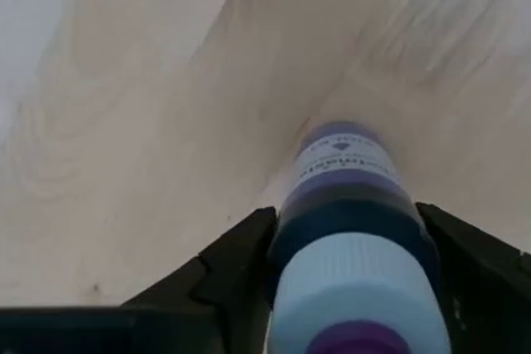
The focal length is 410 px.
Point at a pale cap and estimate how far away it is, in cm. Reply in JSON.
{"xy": [353, 243], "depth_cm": 7.0}
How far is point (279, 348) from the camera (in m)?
0.061
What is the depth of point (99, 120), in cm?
15.0
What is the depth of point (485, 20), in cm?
13.2
